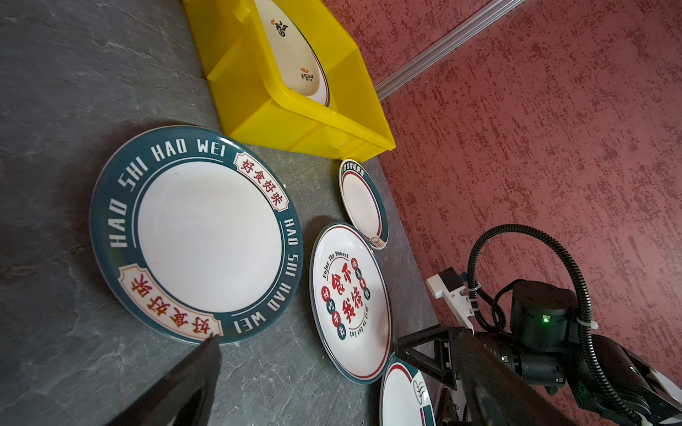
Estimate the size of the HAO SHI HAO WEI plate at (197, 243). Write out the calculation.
Physical span ≈ 17.7 cm
Edges: (127, 308), (263, 163)
Apparent span = sqrt((263 - 127)^2 + (308 - 163)^2) = 199 px
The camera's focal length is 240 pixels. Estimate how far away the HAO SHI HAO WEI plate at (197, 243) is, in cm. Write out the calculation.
Depth = focal length * physical span / apparent span = 240 * 17.7 / 199 = 21.3 cm
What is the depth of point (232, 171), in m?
0.255
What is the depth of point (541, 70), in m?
0.593
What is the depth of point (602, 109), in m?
0.544
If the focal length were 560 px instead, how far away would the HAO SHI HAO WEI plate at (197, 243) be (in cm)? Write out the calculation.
Depth = focal length * physical span / apparent span = 560 * 17.7 / 199 = 49.8 cm
